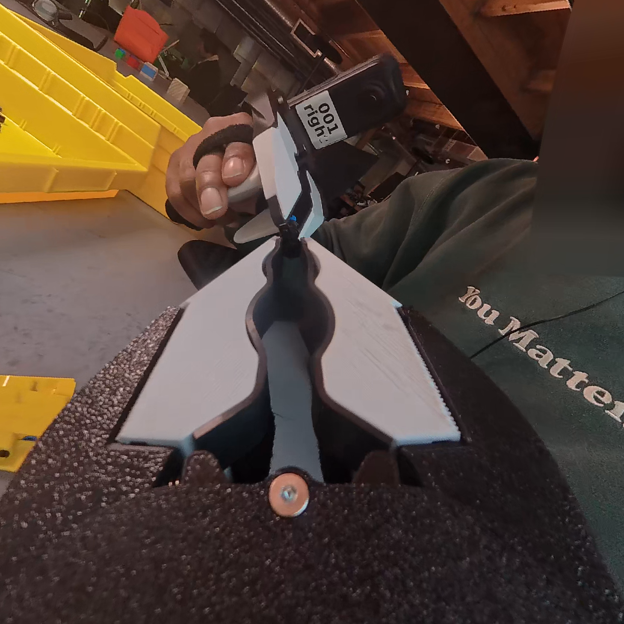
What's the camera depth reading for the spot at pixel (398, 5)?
3324 millimeters.
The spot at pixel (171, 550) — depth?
49 millimeters.
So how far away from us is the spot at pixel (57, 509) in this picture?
56 millimeters.
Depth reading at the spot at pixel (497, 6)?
3218 millimeters.
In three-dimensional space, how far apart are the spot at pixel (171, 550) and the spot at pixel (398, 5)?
4727 millimeters.
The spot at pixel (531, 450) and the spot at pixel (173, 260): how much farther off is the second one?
304 millimeters.
